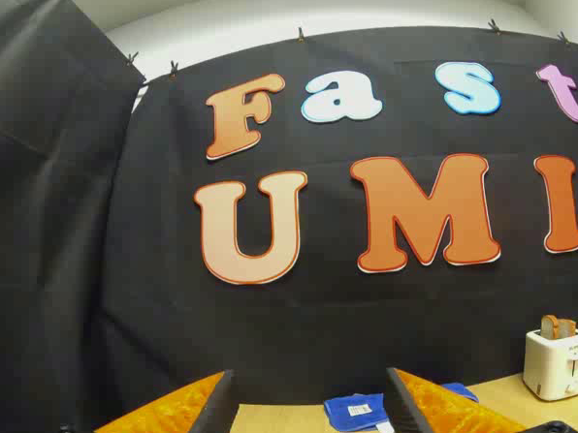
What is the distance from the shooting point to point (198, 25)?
1.306 m

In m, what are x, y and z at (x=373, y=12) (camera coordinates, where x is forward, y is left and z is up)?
(1.138, -0.377, 1.128)

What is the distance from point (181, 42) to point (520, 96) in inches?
59.78

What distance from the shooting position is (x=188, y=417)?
0.089m

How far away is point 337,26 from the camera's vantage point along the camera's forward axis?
1.138m

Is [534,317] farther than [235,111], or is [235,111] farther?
[235,111]

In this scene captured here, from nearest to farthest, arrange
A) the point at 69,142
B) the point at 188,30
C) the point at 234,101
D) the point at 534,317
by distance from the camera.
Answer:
the point at 534,317, the point at 69,142, the point at 234,101, the point at 188,30

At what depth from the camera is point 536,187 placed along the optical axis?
2.145 feet

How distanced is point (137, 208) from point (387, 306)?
78.3 cm

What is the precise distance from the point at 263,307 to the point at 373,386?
14.10 inches

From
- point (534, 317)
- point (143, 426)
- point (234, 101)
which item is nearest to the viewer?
point (143, 426)

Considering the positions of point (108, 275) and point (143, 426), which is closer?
point (143, 426)

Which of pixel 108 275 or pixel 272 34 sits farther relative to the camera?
pixel 272 34

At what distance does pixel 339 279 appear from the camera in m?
0.690

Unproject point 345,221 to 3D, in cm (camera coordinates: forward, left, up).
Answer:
(72.5, -13.4, -1.2)

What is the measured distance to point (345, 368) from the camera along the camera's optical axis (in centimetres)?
64.6

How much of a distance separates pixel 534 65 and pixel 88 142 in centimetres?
159.3

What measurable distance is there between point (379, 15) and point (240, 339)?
1586 millimetres

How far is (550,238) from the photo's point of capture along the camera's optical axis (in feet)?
2.006

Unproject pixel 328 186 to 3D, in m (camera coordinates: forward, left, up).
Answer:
(0.765, -0.097, 0.086)

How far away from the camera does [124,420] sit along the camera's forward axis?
0.079 meters

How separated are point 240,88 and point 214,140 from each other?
0.252 m

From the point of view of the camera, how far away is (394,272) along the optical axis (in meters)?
0.667
